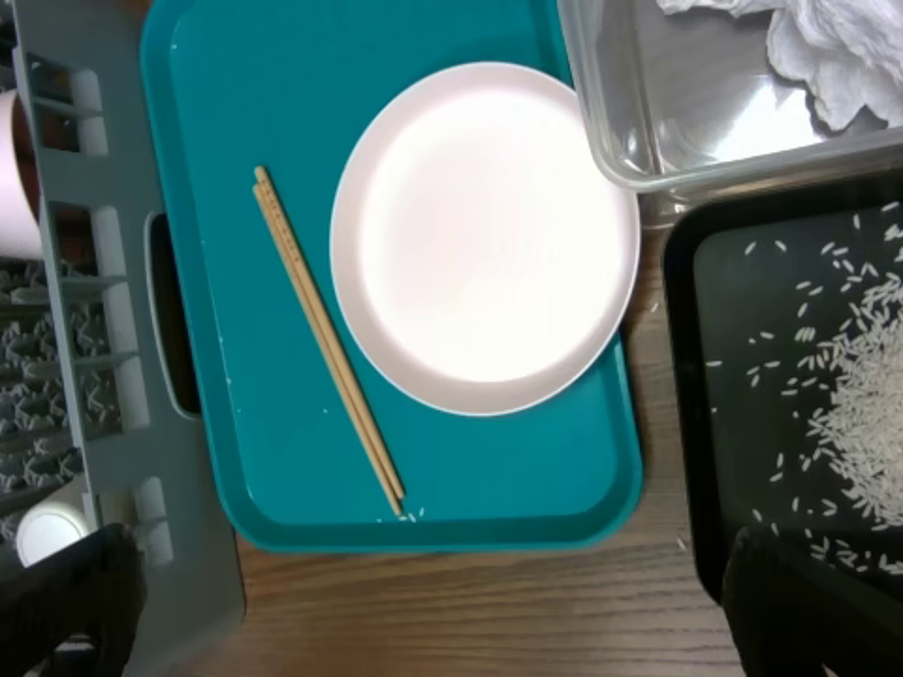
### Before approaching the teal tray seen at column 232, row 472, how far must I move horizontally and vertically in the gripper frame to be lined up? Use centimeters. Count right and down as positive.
[-14.8, 20.7]

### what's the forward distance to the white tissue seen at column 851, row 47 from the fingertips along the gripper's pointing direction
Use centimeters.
17.8

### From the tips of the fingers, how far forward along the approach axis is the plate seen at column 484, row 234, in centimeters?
26.9

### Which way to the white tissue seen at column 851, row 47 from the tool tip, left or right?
right

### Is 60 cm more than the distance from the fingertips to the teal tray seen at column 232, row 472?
Yep

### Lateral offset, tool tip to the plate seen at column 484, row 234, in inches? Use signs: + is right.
1.1

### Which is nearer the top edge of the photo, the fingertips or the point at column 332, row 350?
The point at column 332, row 350

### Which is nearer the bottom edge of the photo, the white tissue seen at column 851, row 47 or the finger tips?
The finger tips

